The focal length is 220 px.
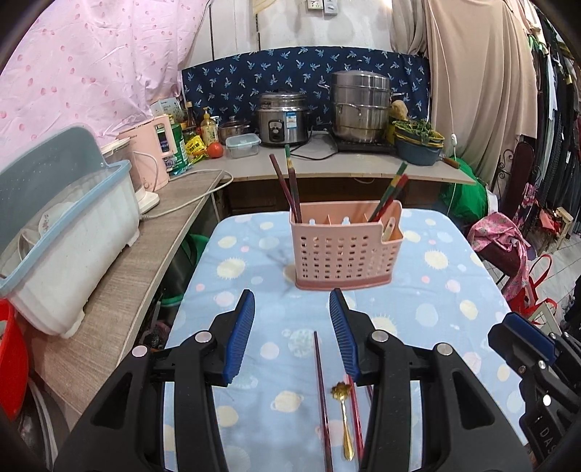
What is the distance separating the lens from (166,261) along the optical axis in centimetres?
39.5

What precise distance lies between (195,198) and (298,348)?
1.527 ft

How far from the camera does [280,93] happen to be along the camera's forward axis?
0.85m

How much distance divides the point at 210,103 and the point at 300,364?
1357 mm

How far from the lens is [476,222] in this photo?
876 millimetres

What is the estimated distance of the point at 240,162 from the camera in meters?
0.86

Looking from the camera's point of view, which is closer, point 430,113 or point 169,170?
point 169,170

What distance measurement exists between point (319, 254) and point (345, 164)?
22.02 inches

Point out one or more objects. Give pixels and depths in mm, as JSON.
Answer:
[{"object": "table", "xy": [436, 291], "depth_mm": 360}, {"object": "small gold spoon", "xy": [344, 418], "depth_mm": 217}, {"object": "pink caddy", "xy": [343, 251], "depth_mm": 340}]

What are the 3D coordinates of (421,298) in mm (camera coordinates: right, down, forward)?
(241, 117, 353)

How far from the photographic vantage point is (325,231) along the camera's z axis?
1.043 ft

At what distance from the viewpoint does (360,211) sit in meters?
0.37

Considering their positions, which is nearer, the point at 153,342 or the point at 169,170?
the point at 153,342

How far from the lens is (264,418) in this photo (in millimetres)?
224

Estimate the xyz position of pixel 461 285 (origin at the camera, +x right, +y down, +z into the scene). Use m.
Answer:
(0.356, 0.105, 0.358)

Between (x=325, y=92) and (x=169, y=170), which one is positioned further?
(x=325, y=92)

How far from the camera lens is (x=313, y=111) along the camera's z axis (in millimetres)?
1144

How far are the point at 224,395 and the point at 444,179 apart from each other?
3.182 ft
